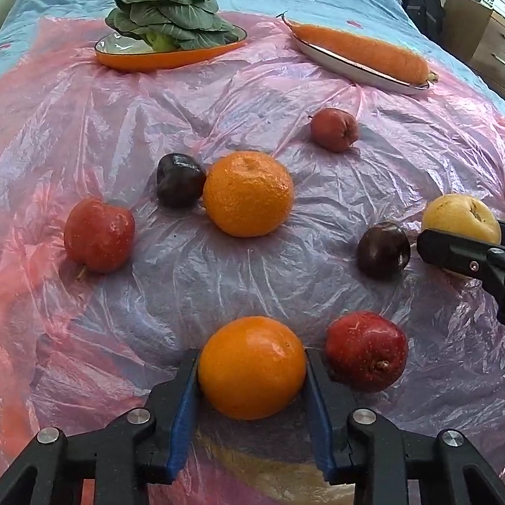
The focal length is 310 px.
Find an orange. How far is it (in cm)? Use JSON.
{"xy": [251, 369], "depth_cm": 9.5}
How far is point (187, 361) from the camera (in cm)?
10.7
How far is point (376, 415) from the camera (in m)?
0.07
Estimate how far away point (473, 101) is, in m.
0.35
